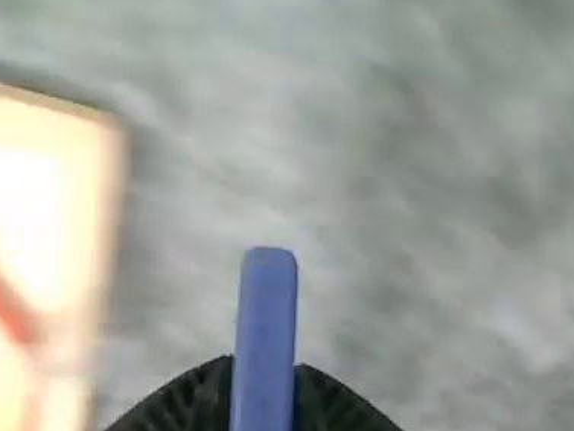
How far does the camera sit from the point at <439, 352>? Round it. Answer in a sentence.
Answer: The point at <439, 352> lies at roughly 0.16 m from the camera.
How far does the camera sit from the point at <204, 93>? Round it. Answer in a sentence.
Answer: The point at <204, 93> lies at roughly 0.15 m from the camera.
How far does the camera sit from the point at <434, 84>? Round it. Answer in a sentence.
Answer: The point at <434, 84> lies at roughly 0.14 m from the camera.
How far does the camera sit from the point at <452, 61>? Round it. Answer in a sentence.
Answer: The point at <452, 61> lies at roughly 0.14 m from the camera.
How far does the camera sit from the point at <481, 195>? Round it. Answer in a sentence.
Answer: The point at <481, 195> lies at roughly 0.15 m from the camera.
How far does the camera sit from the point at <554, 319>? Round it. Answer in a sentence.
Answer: The point at <554, 319> lies at roughly 0.16 m from the camera.
